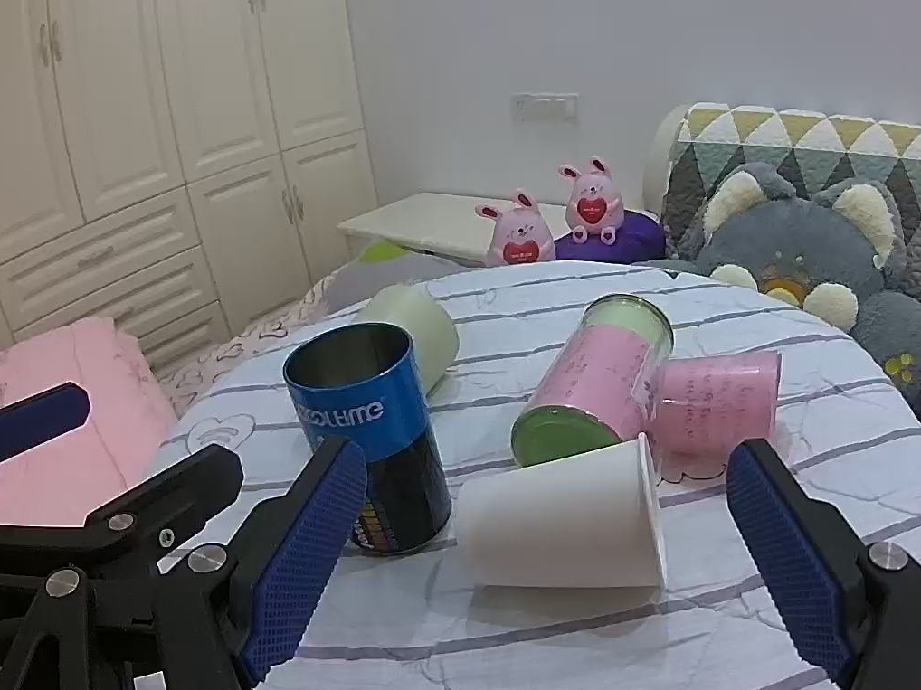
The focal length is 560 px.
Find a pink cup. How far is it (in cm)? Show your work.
Location: (722, 405)
Edges: (715, 356), (715, 452)
Apparent size = 452 - 356 = 96 px
Real size ≈ 5.5 cm
Distance = focal length · real size / apparent size = 560 · 5.5 / 96 = 32.1 cm
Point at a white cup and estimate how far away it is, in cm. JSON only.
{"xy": [568, 523], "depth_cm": 21.7}
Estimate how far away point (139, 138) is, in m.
1.45
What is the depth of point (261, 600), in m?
0.07
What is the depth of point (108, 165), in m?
1.38
